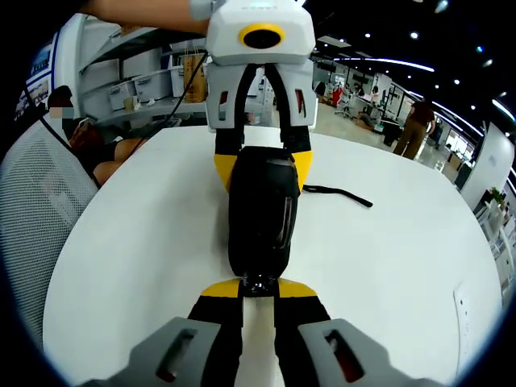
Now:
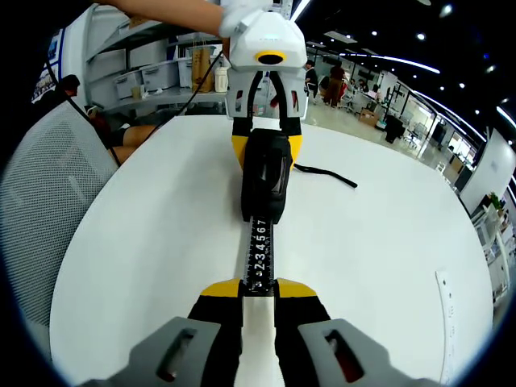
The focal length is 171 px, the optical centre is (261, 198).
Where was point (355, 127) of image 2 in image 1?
[352, 132]
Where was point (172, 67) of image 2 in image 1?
[165, 76]
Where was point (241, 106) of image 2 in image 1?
[226, 114]
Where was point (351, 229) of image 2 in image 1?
[369, 261]
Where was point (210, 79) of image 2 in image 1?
[203, 88]
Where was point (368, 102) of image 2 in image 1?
[365, 106]
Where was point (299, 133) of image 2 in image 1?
[308, 148]
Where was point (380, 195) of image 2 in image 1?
[395, 212]
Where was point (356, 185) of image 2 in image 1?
[371, 205]
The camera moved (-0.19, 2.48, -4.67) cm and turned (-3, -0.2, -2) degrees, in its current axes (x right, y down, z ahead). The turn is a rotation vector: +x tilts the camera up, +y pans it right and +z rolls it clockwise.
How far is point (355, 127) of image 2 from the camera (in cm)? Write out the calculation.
Match in image 1: (352, 132)
Lens distortion: too large to triangulate
Depth by eye ≈ 294.4 cm
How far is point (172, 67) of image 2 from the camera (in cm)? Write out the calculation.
Match in image 1: (165, 76)
Lens distortion: too large to triangulate
Depth by eye ≈ 84.8 cm
